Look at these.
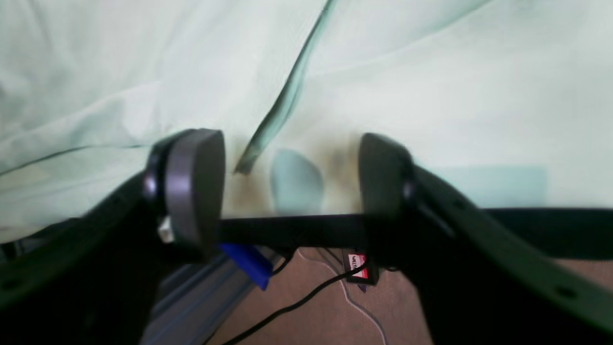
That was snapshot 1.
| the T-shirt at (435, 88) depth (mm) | 138 |
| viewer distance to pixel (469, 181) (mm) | 142 |
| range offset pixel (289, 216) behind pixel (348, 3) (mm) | 42 |
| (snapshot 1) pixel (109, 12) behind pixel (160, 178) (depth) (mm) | 110 |
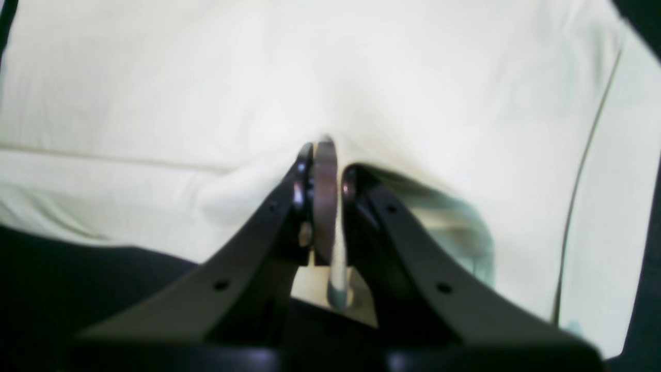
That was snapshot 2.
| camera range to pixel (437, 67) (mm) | 195 |
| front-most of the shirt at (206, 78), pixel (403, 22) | pixel (403, 22) |
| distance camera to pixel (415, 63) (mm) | 200 |
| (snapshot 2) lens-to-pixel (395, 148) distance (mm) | 203 |
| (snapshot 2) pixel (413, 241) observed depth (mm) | 71 |
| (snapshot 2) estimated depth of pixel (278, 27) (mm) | 233 |
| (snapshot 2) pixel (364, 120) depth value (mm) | 211 |
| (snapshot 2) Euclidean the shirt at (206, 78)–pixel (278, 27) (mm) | 79 |
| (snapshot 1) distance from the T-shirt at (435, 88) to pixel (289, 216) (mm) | 101 |
